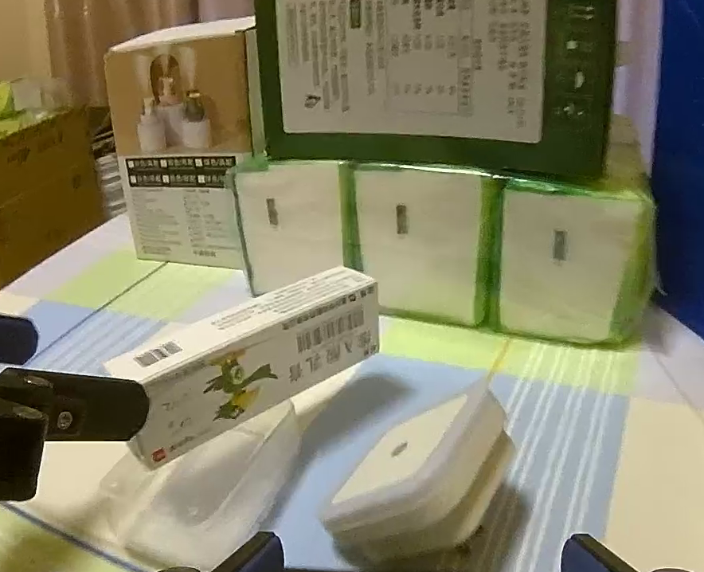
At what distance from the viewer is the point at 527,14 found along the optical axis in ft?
0.892

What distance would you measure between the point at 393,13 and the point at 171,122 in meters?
0.196

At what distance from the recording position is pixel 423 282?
355mm

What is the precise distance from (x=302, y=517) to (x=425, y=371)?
0.116 metres

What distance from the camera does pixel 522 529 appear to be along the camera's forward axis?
0.708ft

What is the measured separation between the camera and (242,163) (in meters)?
0.379

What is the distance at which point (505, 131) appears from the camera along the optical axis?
0.996 ft

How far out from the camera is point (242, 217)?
0.386 m

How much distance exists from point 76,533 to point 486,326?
0.834ft

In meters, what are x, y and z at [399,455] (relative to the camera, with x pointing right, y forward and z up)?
(0.016, 0.204, -0.059)

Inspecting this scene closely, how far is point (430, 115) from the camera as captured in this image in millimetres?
316

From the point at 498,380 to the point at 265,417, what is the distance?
12.3 cm

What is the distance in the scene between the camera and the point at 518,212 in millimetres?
312

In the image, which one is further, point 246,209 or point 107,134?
point 107,134

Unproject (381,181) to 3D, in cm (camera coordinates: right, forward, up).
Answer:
(1.6, 33.8, 6.0)

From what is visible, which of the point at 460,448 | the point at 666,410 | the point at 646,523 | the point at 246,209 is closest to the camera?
the point at 460,448

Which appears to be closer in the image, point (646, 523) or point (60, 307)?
point (646, 523)
